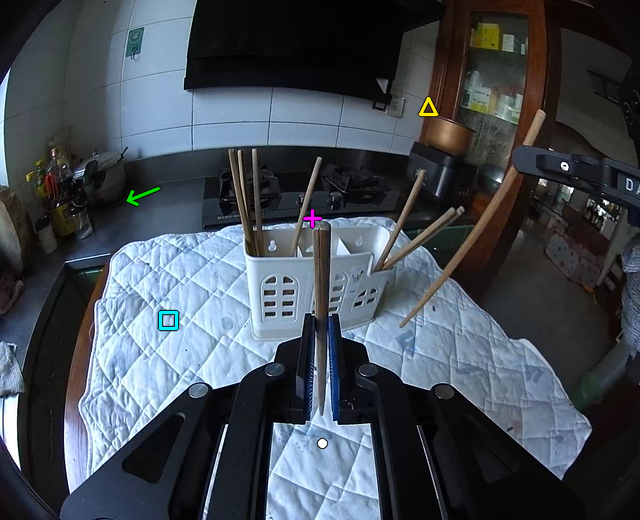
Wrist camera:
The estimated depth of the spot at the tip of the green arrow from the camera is 68.5 centimeters.
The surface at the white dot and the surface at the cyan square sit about 28.6 centimeters from each other.
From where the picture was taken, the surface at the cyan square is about 32.5 centimeters away.
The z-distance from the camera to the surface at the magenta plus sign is 72.0 centimeters.
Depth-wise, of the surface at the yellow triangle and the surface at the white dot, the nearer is the surface at the white dot.
